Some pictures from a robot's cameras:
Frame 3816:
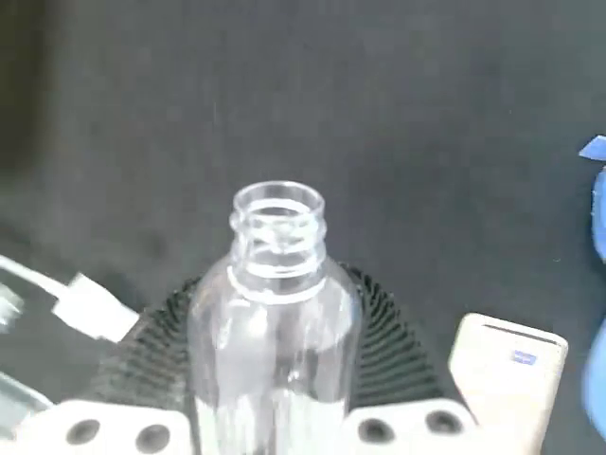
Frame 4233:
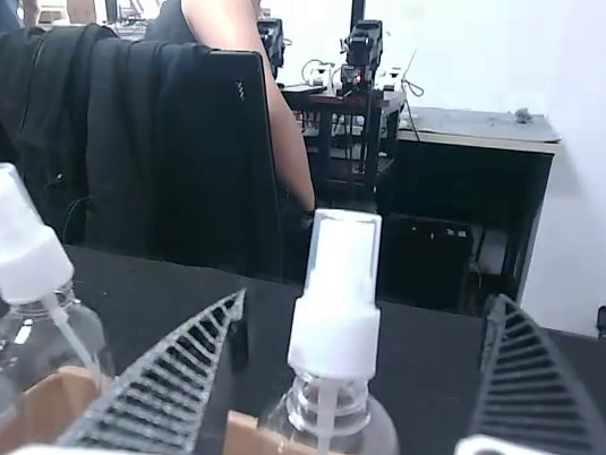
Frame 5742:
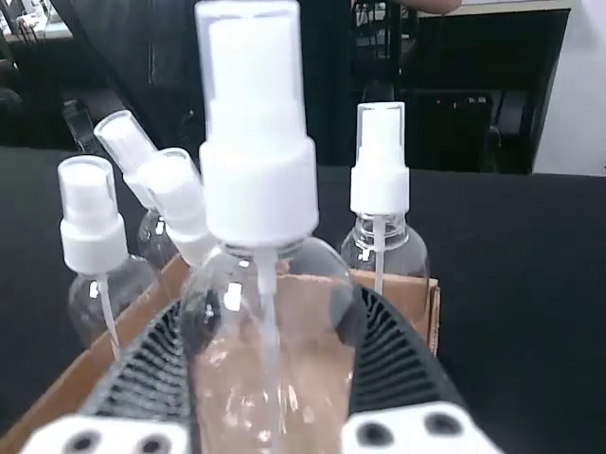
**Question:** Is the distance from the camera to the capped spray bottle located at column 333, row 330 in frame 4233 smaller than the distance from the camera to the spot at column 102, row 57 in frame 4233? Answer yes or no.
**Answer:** Yes

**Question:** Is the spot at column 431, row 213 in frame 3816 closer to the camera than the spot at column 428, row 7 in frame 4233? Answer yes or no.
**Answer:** Yes

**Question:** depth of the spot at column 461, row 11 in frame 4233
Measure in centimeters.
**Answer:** 168.3 centimeters

